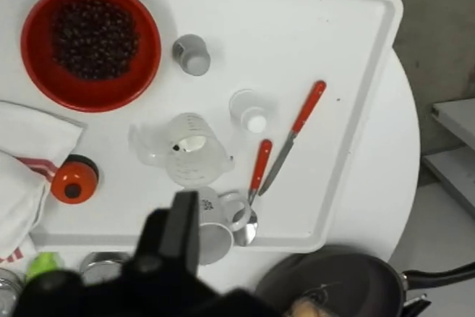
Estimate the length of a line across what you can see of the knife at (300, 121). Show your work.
Real span ≈ 20.9 cm
Opposite edges: (261, 195), (322, 80)
Span in pixels = √((322 − 261)² + (195 − 80)²) = 130 px
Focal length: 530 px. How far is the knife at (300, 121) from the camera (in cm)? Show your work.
Depth = focal length × real span ÷ span in pixels = 530 × 20.9 ÷ 130 = 85.2 cm
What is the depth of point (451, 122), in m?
1.753
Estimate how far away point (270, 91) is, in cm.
77.4
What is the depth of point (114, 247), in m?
0.832
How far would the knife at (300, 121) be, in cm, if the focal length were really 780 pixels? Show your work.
Depth = focal length × real span ÷ span in pixels = 780 × 20.9 ÷ 130 = 125.4 cm
